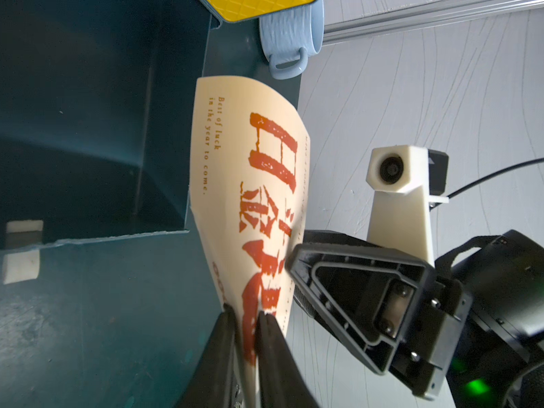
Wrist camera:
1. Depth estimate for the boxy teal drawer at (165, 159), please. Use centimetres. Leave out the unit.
18.7
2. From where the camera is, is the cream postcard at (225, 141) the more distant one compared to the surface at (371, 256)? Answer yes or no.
no
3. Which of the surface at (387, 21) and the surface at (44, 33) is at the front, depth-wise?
surface at (44, 33)
